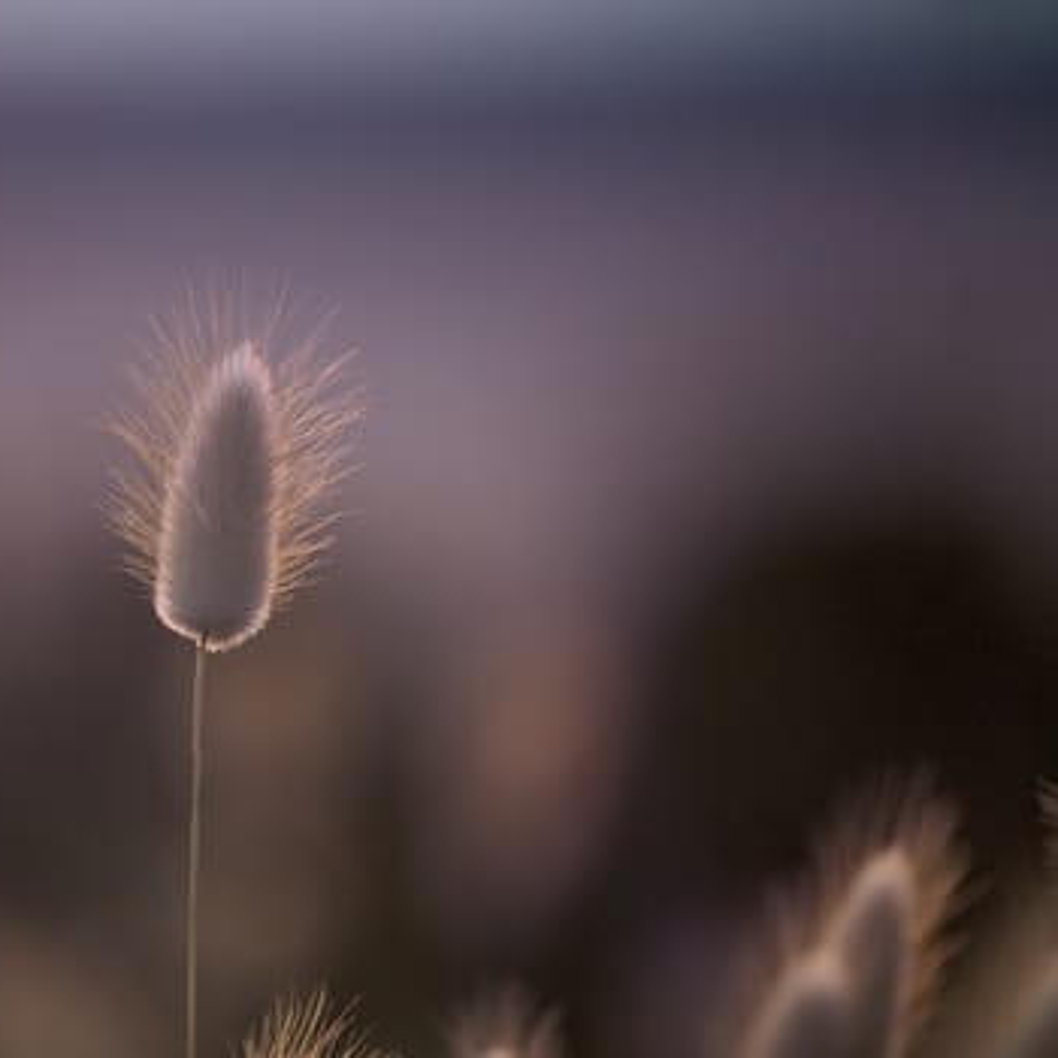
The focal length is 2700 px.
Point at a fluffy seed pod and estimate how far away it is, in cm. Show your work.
Position in the image: (231, 476)
Edges: (207, 648), (249, 340)
Size in the image = sqrt((249 - 207)^2 + (648 - 340)^2) = 311 px
Physical size: about 3.0 cm
Depth = focal length * physical size / size in the image = 2700 * 3.0 / 311 = 26.0 cm
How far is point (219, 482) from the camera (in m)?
0.26
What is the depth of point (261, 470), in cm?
25.9
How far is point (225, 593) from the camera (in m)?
0.26
